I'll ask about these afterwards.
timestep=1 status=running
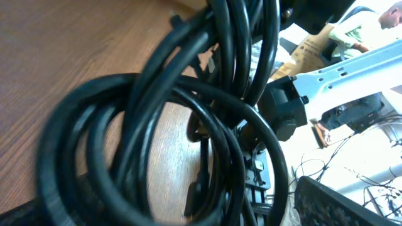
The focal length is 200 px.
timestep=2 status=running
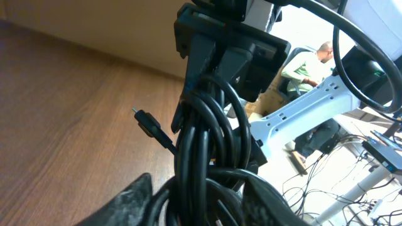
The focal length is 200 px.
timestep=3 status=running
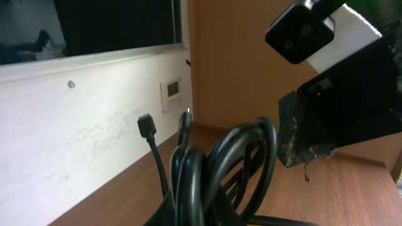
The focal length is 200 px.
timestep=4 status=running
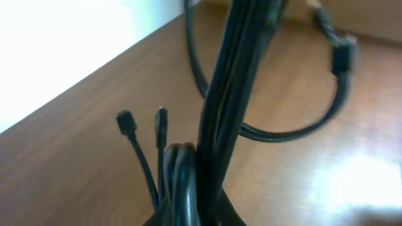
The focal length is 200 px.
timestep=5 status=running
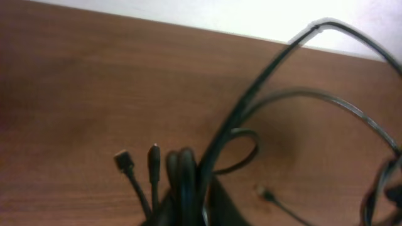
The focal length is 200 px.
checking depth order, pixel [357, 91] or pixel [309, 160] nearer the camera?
Pixel [309, 160].
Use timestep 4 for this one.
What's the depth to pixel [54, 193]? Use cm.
About 35.6cm.
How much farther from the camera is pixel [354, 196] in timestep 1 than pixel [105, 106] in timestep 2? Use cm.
55.3cm.
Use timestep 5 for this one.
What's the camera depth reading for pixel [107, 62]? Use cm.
About 41.3cm.
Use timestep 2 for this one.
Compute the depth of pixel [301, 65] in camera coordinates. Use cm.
About 230.8cm.
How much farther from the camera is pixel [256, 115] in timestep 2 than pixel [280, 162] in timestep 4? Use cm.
245.3cm.
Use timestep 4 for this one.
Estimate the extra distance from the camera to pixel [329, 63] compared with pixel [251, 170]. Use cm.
About 19.6cm.
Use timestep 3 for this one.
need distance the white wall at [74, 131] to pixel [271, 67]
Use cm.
About 71.5cm.
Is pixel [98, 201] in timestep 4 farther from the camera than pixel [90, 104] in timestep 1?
Yes.
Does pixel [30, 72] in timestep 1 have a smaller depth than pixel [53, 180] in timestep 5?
No.
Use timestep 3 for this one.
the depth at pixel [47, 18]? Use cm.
About 49.3cm.
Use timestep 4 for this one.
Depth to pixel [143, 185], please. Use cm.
About 35.9cm.
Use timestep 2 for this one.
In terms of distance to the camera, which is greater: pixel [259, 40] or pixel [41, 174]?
Pixel [41, 174].
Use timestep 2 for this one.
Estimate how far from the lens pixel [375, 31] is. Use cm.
About 28.4cm.
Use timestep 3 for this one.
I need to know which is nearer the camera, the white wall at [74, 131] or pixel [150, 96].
The white wall at [74, 131].
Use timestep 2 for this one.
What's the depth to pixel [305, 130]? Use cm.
About 39.3cm.
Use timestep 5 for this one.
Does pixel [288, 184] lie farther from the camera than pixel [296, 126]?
No.
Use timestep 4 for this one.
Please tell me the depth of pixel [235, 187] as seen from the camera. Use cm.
About 35.2cm.
